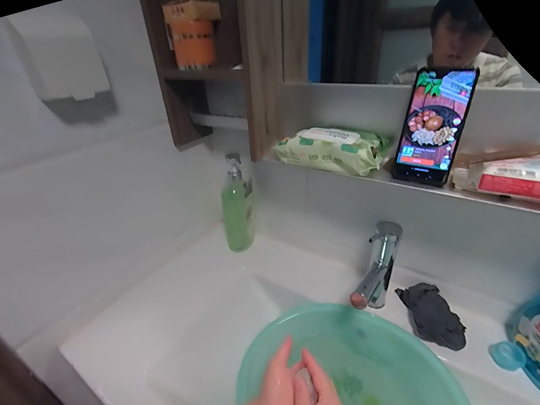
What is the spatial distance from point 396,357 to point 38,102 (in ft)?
2.526

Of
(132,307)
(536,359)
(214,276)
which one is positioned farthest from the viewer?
(214,276)

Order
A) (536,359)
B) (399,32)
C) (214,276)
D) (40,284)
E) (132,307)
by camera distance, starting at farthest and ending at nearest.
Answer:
(399,32), (214,276), (132,307), (40,284), (536,359)

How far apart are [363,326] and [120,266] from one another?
1.819ft

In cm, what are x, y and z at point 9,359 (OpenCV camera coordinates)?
(-43.6, 26.3, 45.1)

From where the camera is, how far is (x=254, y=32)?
439 millimetres

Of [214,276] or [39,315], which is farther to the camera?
[214,276]

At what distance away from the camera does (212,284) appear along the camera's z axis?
709mm

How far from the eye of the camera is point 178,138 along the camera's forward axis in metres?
0.718

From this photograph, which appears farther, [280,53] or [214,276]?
[214,276]

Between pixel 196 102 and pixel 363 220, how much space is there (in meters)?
0.511

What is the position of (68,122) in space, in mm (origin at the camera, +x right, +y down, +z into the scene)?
(-349, -138, 466)

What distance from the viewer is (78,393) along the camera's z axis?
1.943ft

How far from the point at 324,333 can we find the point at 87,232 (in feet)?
1.773

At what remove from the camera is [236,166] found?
0.688 m

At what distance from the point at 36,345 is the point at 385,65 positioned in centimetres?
176.6

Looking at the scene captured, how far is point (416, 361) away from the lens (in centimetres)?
51.0

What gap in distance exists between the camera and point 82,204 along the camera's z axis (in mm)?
507

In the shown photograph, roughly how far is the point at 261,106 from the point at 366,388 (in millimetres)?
597

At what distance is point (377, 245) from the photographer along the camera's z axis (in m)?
0.526

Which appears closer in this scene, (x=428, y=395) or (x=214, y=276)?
(x=428, y=395)

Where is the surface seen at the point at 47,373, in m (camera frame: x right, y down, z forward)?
(-0.453, 0.349, 0.550)

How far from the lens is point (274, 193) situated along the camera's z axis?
0.719 metres
